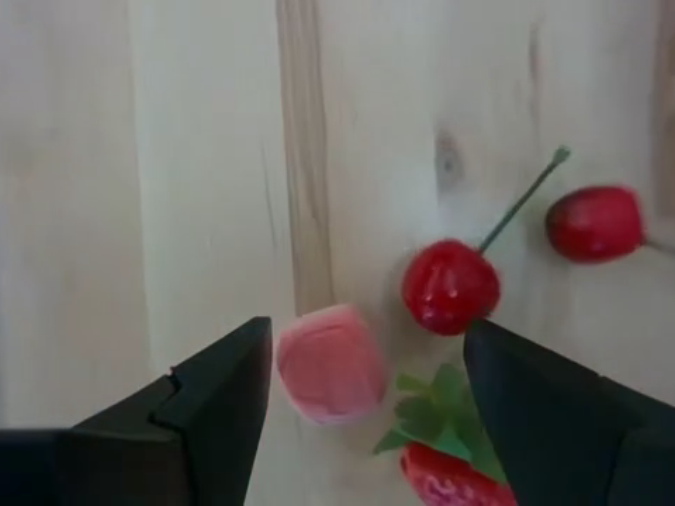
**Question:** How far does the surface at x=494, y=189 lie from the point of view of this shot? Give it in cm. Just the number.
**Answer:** 14.4

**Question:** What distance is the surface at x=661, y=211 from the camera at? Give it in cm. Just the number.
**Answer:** 14.5

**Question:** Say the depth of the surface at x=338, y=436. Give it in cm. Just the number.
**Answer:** 13.8

